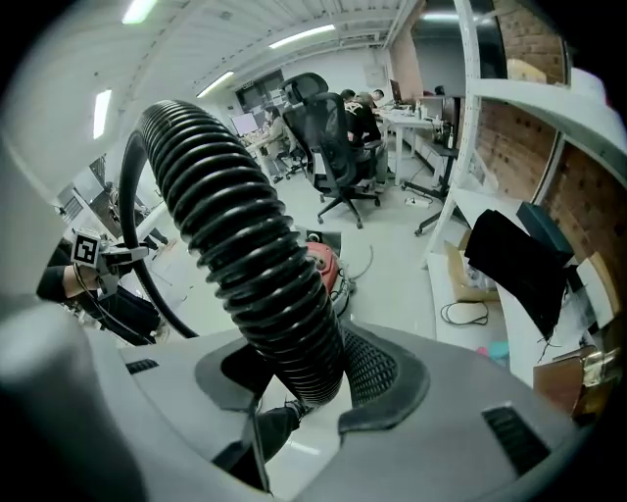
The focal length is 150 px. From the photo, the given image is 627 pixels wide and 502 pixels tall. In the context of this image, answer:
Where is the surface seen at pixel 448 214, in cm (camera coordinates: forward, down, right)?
(56.6, -16.8, 67.0)

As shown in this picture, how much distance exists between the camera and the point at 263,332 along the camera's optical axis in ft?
0.227

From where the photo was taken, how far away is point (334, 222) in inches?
56.33

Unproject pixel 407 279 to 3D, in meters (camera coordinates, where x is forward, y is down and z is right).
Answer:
(0.883, 0.210, 0.640)

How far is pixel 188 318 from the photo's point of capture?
3.546ft

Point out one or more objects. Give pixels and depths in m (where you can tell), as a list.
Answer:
- hose [257,258]
- vacuum [322,264]: 0.592 m

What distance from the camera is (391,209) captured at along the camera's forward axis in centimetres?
134.9

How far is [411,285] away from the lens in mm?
846

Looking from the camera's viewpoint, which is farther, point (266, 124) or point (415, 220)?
point (266, 124)

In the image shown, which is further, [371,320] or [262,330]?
[371,320]

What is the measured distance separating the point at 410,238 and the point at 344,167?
0.773 metres

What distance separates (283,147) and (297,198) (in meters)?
0.987

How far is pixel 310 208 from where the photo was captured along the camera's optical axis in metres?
1.696

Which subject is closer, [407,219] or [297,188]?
[407,219]

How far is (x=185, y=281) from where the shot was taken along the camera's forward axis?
1421 millimetres

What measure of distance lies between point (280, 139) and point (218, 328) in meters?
2.518

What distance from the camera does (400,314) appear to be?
76.0 centimetres

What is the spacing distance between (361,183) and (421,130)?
78.86 inches
